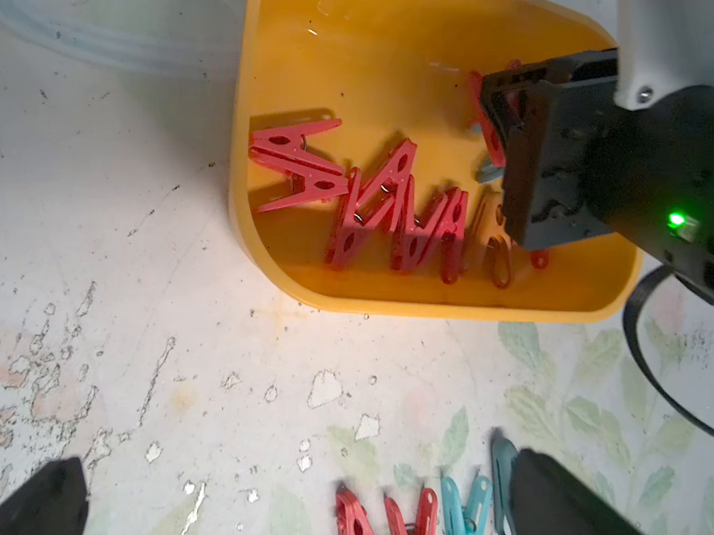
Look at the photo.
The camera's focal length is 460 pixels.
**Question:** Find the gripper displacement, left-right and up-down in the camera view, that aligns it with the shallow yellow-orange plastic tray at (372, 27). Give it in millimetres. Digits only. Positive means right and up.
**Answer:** [45, 51]

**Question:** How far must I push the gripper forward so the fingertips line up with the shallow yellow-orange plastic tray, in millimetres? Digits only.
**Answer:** 227

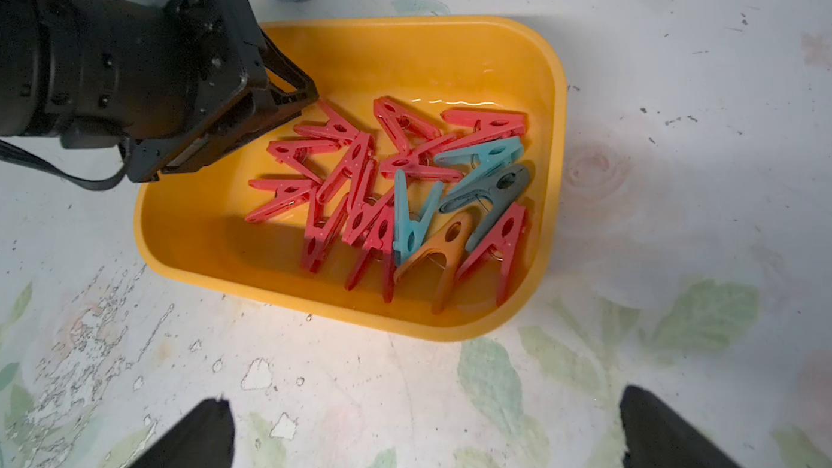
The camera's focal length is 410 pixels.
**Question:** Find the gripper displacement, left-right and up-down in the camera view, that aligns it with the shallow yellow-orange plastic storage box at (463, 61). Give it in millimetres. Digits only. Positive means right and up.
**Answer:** [30, 35]

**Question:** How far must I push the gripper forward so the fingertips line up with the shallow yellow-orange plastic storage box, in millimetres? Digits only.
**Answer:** 205

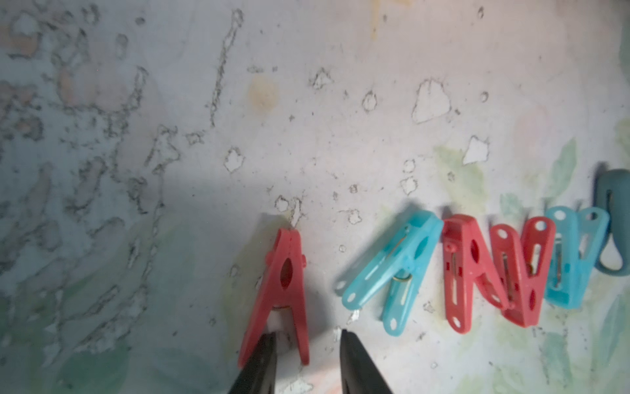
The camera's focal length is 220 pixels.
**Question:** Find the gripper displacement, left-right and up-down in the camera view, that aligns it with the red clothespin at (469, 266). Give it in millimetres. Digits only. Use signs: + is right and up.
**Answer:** [77, 18]

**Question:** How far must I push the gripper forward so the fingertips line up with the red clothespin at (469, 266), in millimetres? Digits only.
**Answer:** 21

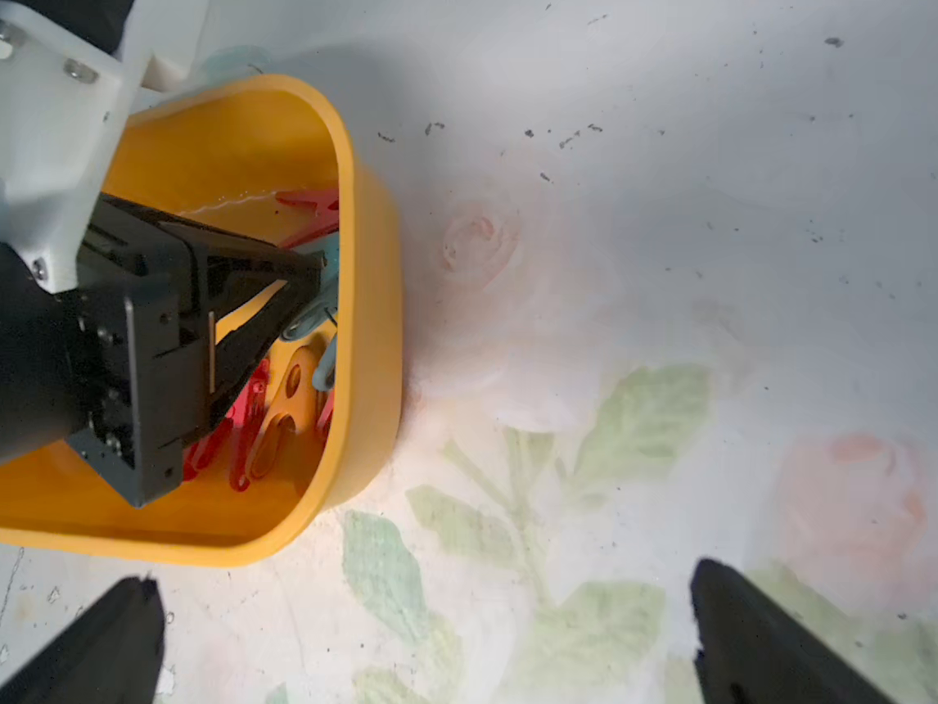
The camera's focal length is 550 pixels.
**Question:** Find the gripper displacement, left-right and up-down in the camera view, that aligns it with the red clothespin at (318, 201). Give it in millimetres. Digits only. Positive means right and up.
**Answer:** [-44, 2]

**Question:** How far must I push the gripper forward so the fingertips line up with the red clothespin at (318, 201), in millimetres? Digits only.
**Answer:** 184

